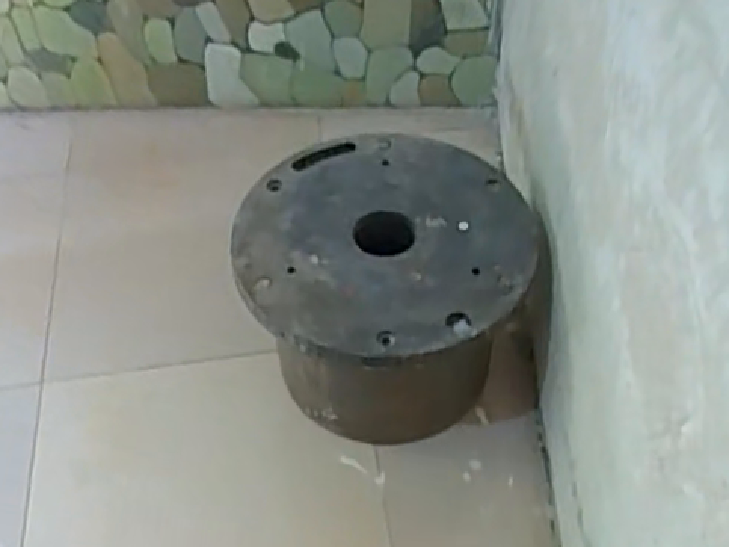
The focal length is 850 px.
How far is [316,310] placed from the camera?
1296 millimetres

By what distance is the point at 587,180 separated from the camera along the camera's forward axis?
44.44 inches

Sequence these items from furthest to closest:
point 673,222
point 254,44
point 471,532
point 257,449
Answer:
point 254,44 → point 257,449 → point 471,532 → point 673,222

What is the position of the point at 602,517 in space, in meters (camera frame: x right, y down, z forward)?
(0.327, 0.334, 1.155)

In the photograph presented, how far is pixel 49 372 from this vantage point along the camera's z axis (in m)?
1.670

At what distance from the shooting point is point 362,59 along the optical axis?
212.1 cm

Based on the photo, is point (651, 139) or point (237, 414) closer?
point (651, 139)

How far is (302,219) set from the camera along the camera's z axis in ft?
4.678

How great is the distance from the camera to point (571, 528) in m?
1.295

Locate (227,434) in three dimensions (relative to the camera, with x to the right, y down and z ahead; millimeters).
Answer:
(-267, 312, 1656)

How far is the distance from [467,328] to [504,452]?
1.048 feet

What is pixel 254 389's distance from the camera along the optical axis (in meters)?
1.655

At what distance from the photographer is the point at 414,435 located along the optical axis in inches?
59.61

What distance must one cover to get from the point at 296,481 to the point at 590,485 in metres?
0.605

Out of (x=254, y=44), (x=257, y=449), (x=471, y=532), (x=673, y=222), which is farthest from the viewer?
(x=254, y=44)

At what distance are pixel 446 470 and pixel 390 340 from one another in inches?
14.53

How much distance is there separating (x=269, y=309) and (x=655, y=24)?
0.681 m

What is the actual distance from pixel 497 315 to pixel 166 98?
121.6cm

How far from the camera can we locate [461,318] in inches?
51.09

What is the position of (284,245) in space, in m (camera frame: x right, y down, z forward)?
(-0.130, -0.045, 1.380)

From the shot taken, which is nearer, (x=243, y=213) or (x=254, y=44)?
(x=243, y=213)

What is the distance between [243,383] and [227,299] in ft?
0.662

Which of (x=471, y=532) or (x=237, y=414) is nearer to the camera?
(x=471, y=532)
